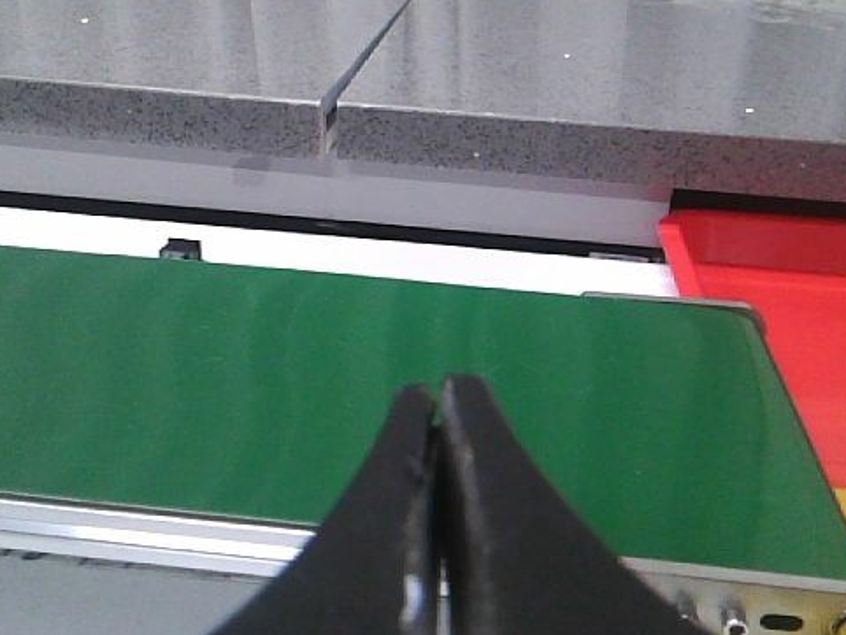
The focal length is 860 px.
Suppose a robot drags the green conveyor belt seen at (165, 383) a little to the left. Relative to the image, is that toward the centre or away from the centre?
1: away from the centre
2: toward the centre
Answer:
1
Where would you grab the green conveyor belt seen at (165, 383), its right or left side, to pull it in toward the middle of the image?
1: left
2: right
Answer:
2
